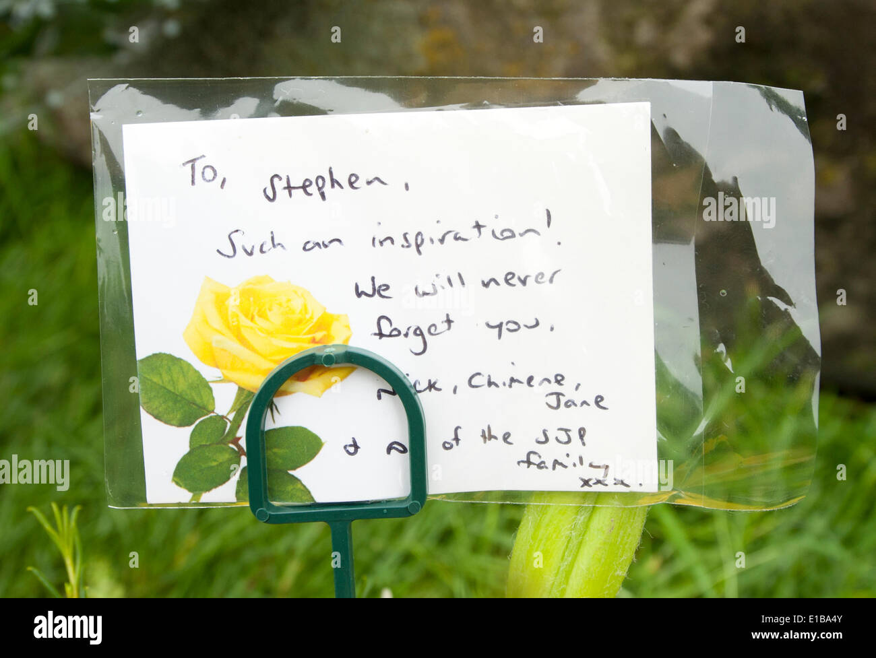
Prompt: What distance separates the flower stem at (573, 546) from the camera? Measure in cm.
Response: approximately 17 centimeters

Prompt: please estimate depth for the green plastic plant stake
Measure in cm.
Response: approximately 16 centimeters

Prompt: So how far away from us is the white card in this picture? Measure in cm.
Response: approximately 16 centimeters

Prompt: Determine the distance from the small green plant at (65, 547) to the green plastic plant stake at (346, 509). Measure in cm.
Response: approximately 6 centimeters

